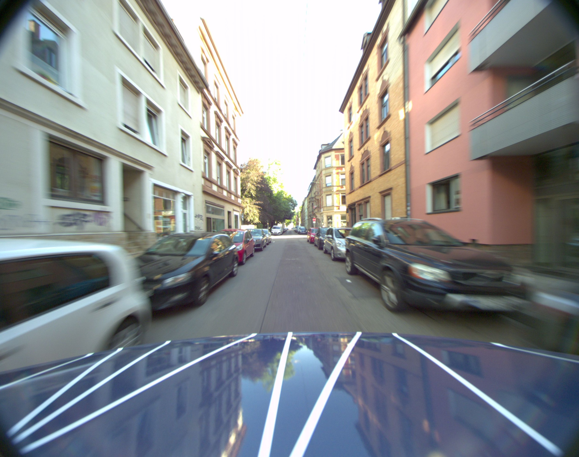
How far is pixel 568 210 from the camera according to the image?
619 cm

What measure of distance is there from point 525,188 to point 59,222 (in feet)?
42.7

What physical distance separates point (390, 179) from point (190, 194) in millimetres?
12069

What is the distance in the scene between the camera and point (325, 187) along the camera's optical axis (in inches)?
1460

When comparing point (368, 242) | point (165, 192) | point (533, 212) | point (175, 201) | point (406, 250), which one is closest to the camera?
point (406, 250)

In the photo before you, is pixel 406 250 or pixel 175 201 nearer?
pixel 406 250

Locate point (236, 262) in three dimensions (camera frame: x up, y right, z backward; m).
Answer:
(-1.07, -1.82, -6.87)

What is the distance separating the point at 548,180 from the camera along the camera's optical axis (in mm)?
6067

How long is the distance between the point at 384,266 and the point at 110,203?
8.18 meters

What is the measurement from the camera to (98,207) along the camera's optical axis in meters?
6.33

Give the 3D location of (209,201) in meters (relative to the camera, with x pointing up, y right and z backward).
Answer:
(2.11, -5.80, -14.56)

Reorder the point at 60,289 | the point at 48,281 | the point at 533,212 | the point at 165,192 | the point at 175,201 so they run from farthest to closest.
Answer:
the point at 175,201
the point at 165,192
the point at 533,212
the point at 60,289
the point at 48,281

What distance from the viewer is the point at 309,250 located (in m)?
14.2

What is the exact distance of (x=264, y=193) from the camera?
4968cm

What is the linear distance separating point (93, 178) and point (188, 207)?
5.39 metres

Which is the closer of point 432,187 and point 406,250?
point 406,250

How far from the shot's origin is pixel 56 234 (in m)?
5.06

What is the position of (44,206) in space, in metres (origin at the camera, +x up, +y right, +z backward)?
(0.56, -5.79, -4.78)

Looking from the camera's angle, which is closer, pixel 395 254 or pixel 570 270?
pixel 395 254

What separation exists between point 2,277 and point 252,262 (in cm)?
872

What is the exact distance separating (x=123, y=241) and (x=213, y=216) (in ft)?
26.9

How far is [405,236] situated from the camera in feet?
14.4

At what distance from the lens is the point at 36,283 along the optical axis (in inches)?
63.5
